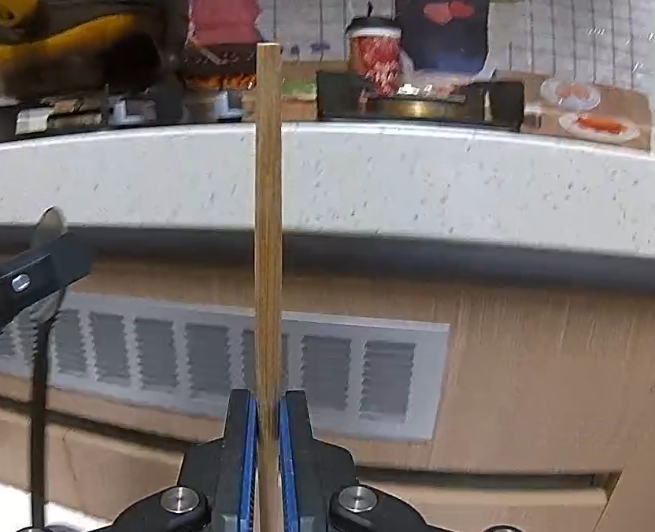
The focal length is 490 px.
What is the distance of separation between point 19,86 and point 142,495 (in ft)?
1.560

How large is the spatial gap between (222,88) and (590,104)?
0.648 m

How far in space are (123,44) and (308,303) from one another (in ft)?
1.312

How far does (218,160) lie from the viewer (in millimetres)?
238

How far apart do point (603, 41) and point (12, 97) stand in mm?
921

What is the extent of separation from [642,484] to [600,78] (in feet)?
2.255

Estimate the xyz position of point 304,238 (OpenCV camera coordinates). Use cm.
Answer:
(-1.3, -1.5, 26.9)

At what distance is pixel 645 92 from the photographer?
2.279ft

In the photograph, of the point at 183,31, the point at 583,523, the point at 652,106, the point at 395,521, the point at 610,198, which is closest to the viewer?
the point at 395,521

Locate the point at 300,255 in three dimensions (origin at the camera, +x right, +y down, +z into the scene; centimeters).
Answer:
(-1.5, -0.6, 27.3)

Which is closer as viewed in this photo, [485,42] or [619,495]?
[619,495]

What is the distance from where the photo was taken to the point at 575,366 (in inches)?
10.49

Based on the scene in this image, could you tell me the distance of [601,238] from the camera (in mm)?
221

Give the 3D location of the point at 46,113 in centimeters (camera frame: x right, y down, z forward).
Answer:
(-36.2, -20.5, 53.6)

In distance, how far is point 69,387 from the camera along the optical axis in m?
0.324

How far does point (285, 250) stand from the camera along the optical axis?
27.4 centimetres

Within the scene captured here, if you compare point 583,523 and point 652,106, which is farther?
point 652,106

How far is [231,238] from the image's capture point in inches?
10.87

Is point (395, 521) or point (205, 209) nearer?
point (395, 521)

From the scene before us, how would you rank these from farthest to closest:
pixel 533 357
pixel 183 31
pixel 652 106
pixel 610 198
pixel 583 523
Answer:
pixel 652 106 > pixel 183 31 > pixel 583 523 > pixel 533 357 > pixel 610 198

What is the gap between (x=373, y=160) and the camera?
0.748ft

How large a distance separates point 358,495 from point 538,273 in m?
0.215

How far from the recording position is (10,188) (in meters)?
0.260
